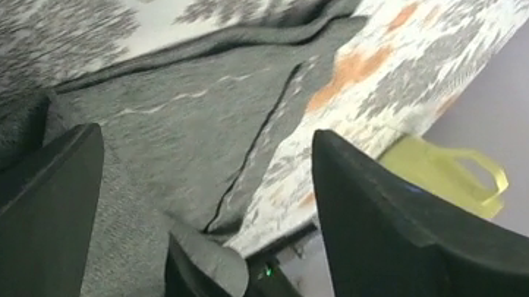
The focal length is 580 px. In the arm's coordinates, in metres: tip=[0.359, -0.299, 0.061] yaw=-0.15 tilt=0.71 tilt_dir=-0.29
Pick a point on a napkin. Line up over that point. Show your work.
Napkin: at (178, 117)
Going straight down, the gripper lands at: (111, 40)
Gap right in the picture ≈ 0.018 m
Gap up in the picture ≈ -0.061 m
Picture right, in the arm's axes = (cos(yaw), sin(yaw)) = (cos(-0.15), sin(-0.15)) = (0.989, -0.149)
Picture up, in the arm's axes = (-sin(yaw), cos(yaw)) = (0.149, 0.989)
Move = gap right * picture right + gap up * picture up = 0.018 * (0.989, -0.149) + (-0.061) * (0.149, 0.989) = (0.009, -0.063) m
Target = tip + move = (0.359, -0.299) + (0.009, -0.063) = (0.368, -0.362) m
Distance to move = sqrt(0.009^2 + (-0.063)^2) = 0.064 m
Lined up to begin with (within 0.02 m)? 0.064 >= 0.02, so no
